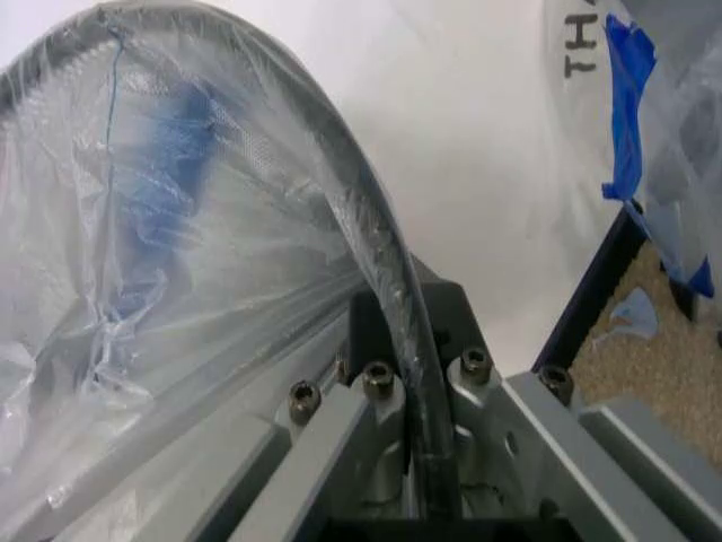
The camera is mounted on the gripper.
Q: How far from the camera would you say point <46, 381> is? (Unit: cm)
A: roughly 16.9 centimeters
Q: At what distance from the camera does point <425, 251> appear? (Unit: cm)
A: roughly 40.1 centimeters
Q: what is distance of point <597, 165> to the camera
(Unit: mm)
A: roughly 414 millimeters
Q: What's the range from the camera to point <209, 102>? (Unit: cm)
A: roughly 14.2 centimeters
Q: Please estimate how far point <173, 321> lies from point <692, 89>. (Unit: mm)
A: roughly 375 millimeters
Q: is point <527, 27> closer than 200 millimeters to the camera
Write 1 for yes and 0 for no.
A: 0
